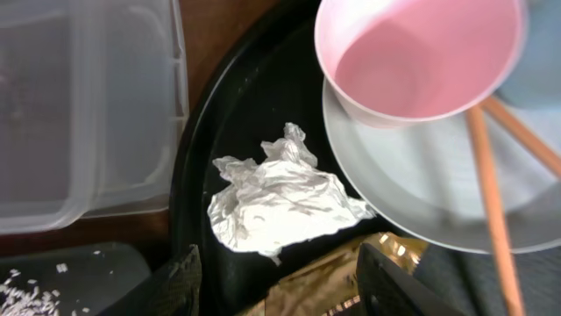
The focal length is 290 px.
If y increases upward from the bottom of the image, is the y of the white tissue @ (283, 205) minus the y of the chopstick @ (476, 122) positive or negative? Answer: negative
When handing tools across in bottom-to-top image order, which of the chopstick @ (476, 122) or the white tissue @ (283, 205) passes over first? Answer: the white tissue
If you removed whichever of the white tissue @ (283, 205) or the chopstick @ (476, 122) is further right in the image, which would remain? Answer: the white tissue
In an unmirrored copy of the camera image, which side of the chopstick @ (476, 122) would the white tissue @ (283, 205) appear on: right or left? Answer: left
